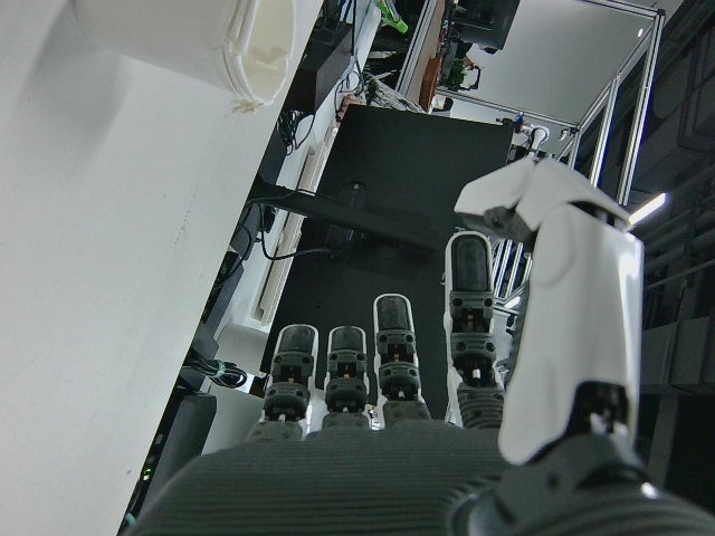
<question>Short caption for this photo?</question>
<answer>Robot hand beside a white table</answer>
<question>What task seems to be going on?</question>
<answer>Possibly reaching for a white cup</answer>
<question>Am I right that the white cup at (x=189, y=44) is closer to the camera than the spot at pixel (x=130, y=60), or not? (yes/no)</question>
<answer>Yes.</answer>
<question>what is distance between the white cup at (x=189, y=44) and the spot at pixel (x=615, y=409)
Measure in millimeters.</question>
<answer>292 mm.</answer>
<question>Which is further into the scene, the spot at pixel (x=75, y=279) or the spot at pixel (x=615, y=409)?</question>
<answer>The spot at pixel (x=75, y=279).</answer>
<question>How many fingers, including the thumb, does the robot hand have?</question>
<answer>Five</answer>
